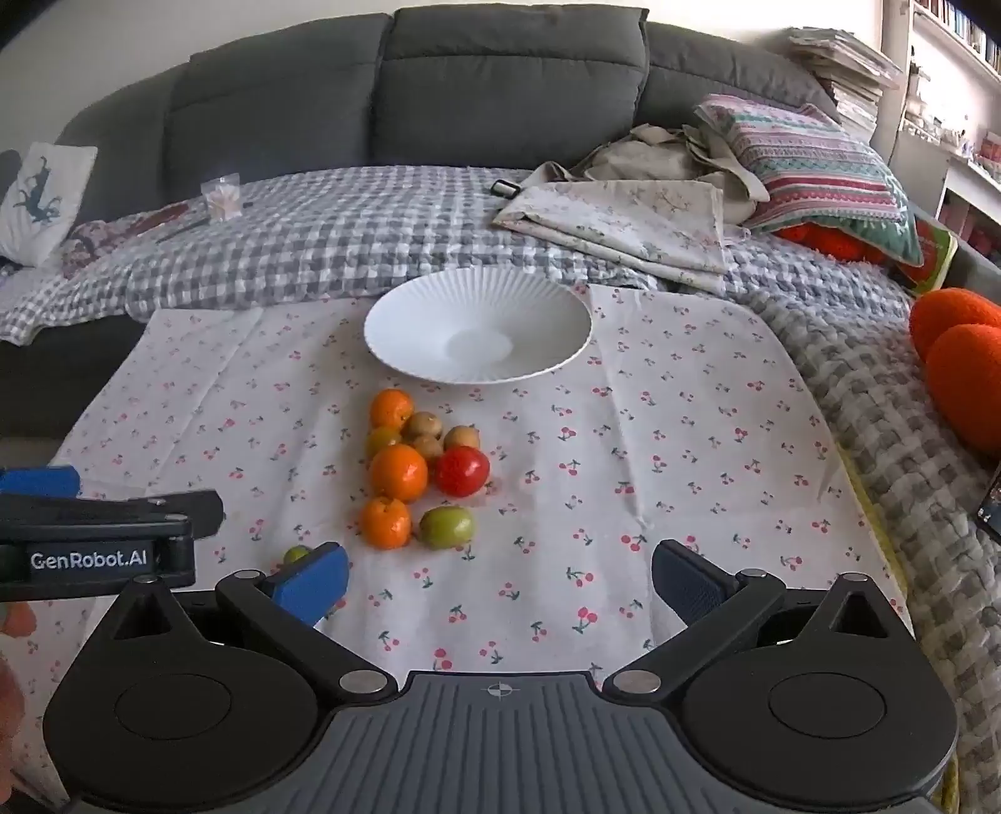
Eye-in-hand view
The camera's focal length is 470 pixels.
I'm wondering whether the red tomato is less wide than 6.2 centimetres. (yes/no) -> yes
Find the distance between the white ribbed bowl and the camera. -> 48 centimetres
